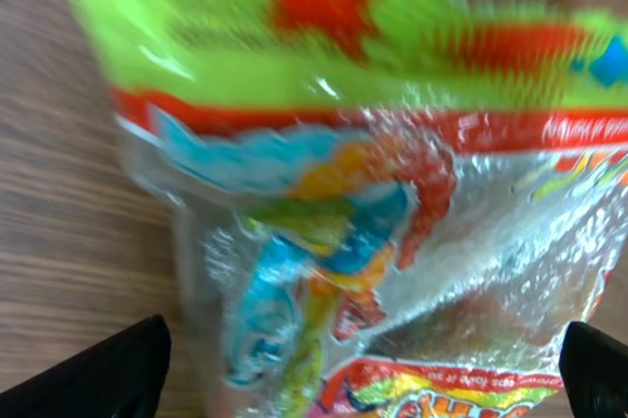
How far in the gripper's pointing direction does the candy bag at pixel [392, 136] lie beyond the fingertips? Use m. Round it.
Looking down the gripper's axis, the fingertips are behind the candy bag at pixel [392, 136] by 0.02 m.
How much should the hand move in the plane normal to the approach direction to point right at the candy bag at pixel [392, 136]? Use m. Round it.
You point straight at the candy bag at pixel [392, 136] after moving 0.01 m right and 0.04 m up.
